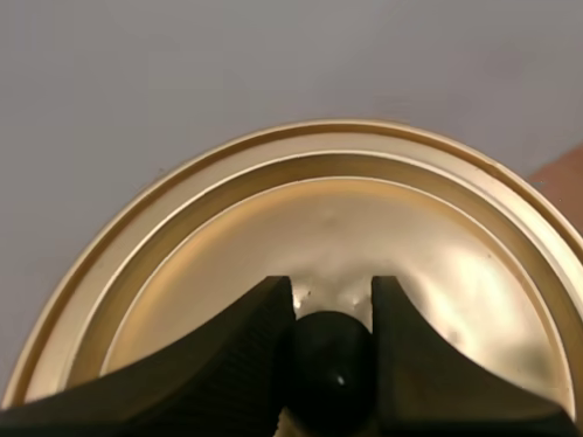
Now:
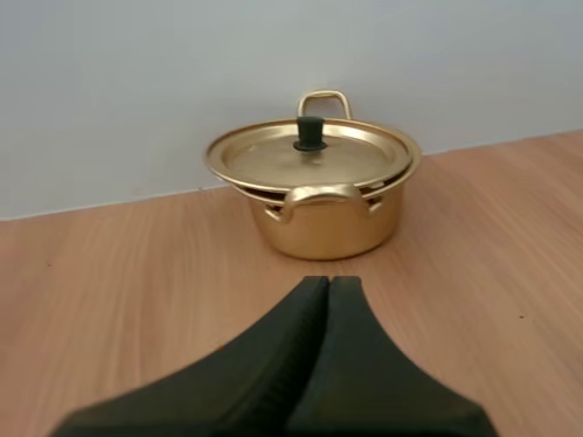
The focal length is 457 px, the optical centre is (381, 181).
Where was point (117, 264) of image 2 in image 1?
out of view
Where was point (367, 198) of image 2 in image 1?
out of view
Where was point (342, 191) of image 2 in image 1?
out of view
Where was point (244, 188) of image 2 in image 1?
out of view
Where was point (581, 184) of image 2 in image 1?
out of view
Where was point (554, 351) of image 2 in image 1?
out of view
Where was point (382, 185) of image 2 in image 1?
out of view
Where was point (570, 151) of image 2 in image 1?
out of view
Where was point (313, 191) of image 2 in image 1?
out of view
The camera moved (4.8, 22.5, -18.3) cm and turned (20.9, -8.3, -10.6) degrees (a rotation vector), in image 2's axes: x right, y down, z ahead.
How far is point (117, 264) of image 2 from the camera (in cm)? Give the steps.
Same point in image 1: out of view, so can't triangulate
Depth by eye ≈ 37.0 cm
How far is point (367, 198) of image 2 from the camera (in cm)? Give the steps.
Same point in image 1: out of view, so can't triangulate
Depth by eye ≈ 32.8 cm
